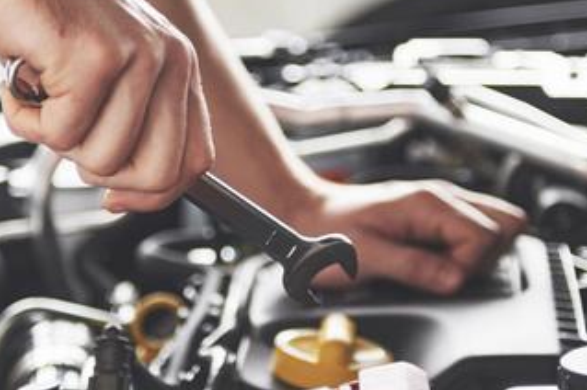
From the image, estimate how long the open-end wrench really is. Measure in feet.
0.6

